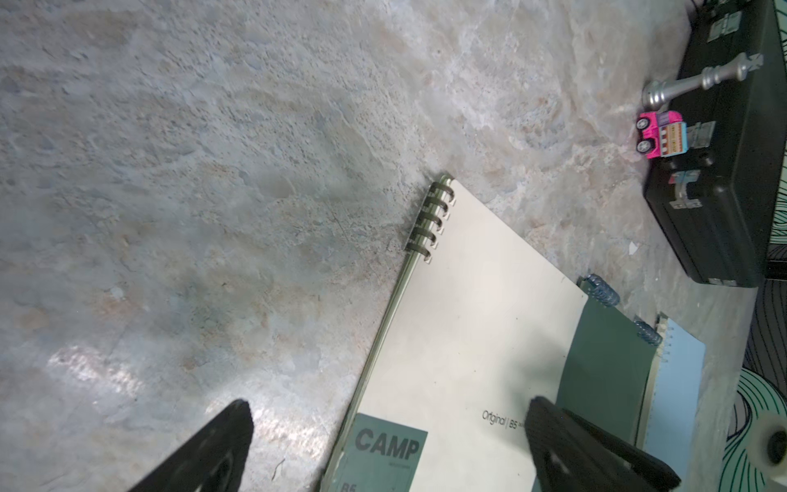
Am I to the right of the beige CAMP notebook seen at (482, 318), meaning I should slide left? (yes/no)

No.

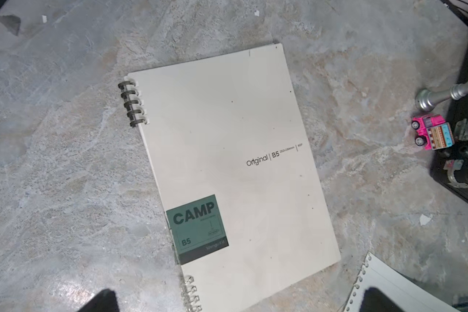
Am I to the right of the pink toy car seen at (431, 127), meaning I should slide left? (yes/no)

No.

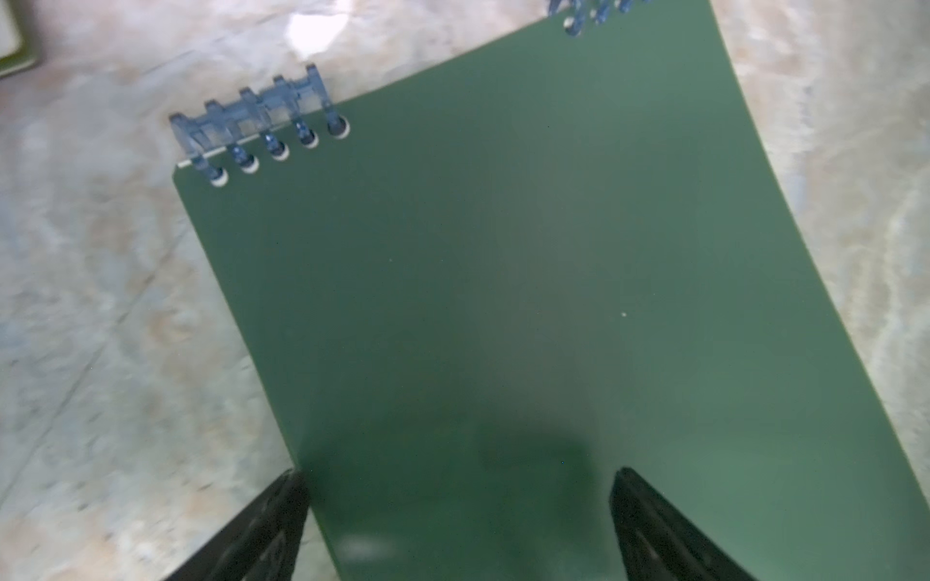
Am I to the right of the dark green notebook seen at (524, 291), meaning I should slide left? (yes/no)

No.

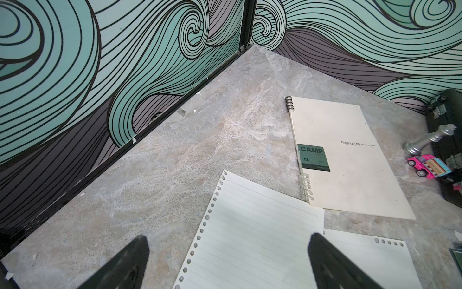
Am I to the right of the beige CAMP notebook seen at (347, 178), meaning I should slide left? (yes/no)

No.

